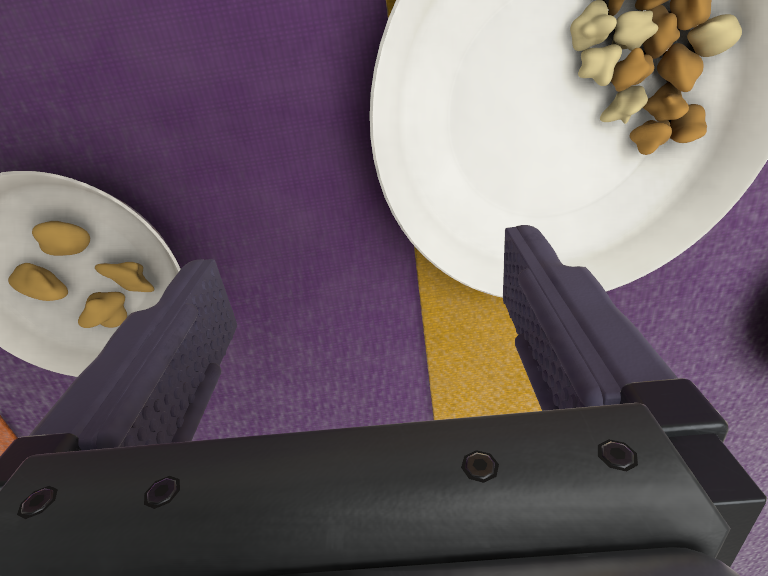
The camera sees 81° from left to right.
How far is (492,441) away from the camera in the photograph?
6.2 centimetres

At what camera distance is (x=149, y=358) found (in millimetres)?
105

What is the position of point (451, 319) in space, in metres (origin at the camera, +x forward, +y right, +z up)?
(0.389, 0.059, -0.027)

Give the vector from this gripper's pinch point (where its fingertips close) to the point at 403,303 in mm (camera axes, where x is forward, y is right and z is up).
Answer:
(231, 24, -16)

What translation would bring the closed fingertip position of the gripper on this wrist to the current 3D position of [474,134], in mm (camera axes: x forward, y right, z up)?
(158, 70, 104)

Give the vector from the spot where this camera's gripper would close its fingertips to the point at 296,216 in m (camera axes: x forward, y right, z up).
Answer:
(0.189, -0.060, 0.052)

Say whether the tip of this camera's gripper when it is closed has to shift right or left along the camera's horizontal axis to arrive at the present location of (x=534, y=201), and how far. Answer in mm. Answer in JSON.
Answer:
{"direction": "right", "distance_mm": 120}

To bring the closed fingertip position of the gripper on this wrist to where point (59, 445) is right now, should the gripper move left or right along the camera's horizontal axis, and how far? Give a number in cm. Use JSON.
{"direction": "left", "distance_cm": 5.2}

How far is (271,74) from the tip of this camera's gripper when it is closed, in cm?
20.7

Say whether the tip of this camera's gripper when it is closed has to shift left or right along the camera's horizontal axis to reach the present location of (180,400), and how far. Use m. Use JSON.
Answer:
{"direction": "left", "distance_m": 0.046}

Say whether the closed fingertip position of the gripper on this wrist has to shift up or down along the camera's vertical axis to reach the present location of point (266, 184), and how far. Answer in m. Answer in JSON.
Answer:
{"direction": "up", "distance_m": 0.073}

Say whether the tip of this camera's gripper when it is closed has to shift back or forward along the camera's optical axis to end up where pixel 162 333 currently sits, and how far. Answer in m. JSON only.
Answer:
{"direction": "back", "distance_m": 0.040}

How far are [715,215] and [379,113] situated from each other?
0.792 ft

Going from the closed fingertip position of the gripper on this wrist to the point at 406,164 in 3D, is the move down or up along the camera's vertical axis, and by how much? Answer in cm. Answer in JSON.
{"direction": "up", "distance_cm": 8.1}

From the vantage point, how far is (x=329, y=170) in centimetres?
32.6

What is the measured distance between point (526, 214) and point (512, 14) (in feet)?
0.438

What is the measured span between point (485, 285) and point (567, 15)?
7.07 inches

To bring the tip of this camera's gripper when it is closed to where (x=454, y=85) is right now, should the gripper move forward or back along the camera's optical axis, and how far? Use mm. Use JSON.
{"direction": "forward", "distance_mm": 142}

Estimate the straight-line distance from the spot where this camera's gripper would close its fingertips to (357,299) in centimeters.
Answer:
22.8

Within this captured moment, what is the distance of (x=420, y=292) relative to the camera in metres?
0.374
